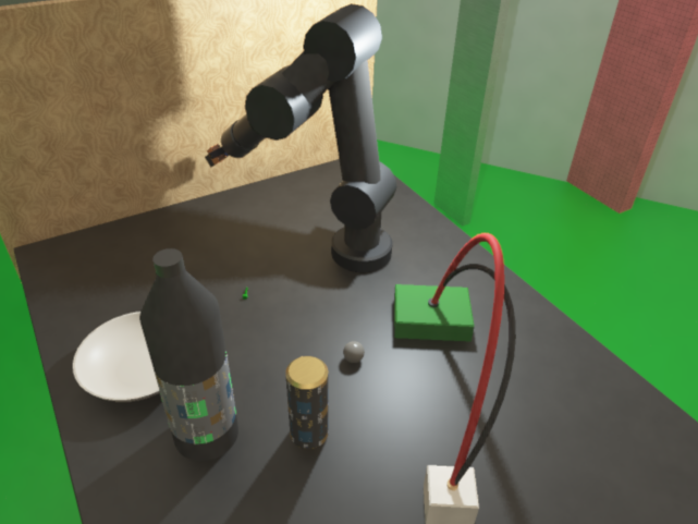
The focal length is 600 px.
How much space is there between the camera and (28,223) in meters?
1.12

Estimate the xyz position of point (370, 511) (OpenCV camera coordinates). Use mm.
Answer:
(27, 310, 738)

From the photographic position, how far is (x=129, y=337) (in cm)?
94.1

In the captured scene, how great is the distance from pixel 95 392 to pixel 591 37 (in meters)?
2.48

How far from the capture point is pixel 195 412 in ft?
2.37

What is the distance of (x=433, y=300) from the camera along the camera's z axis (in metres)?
0.97

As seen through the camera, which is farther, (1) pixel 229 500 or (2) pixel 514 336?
(1) pixel 229 500

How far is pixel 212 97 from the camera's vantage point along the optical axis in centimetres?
117.3

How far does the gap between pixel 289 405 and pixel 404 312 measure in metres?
0.28

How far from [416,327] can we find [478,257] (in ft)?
0.85

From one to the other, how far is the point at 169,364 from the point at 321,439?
245mm

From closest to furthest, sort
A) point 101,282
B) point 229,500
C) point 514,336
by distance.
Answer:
point 514,336, point 229,500, point 101,282

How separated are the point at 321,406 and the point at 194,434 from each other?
0.16 m

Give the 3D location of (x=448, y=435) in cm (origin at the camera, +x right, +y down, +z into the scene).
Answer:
(13.8, 24.1, 82.7)

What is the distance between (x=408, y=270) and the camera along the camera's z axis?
43.46 inches

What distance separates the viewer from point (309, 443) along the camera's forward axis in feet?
2.60

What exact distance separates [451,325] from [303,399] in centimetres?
31.1

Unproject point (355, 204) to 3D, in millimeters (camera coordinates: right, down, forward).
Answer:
(11, -98, 1012)

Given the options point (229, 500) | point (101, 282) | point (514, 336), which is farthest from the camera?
point (101, 282)

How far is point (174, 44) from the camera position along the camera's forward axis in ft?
3.54

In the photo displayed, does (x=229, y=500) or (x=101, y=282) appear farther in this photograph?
(x=101, y=282)

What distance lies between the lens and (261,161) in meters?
1.31

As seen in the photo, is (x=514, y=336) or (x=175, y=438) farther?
(x=175, y=438)
